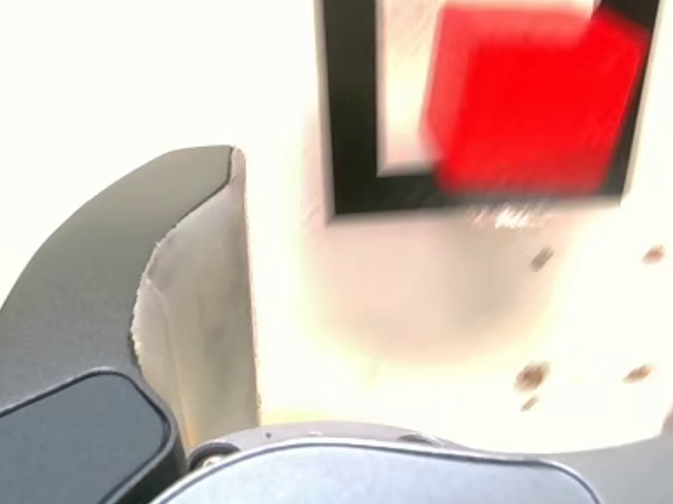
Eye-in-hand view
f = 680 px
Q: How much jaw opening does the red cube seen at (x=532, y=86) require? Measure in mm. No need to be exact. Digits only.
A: 52
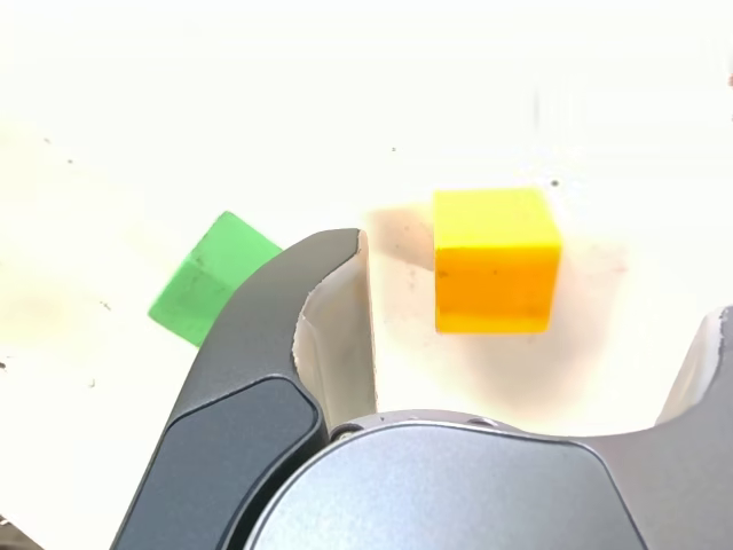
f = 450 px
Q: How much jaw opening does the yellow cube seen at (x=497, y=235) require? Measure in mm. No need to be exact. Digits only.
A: 40
